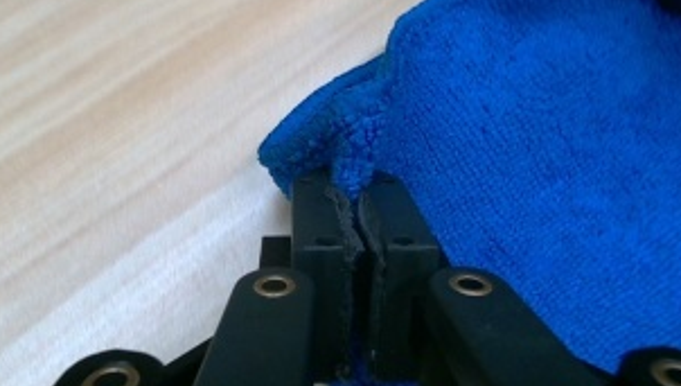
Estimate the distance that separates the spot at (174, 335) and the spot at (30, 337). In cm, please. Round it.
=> 4 cm
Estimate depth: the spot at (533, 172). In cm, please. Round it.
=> 13 cm
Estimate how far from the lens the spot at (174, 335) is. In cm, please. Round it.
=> 11 cm
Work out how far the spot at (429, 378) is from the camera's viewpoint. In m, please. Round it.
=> 0.08 m
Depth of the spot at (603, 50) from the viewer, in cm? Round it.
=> 15 cm
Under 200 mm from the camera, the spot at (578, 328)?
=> Yes
